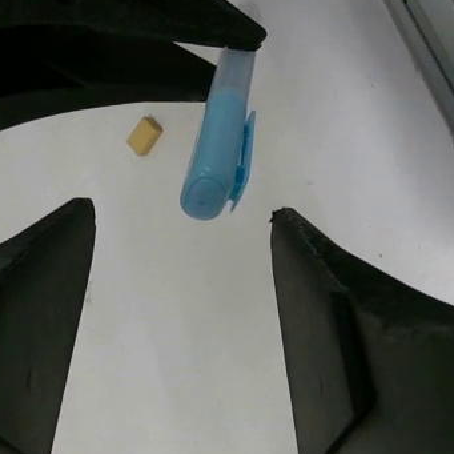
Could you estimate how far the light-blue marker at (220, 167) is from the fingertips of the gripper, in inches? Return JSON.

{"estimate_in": 0.8}

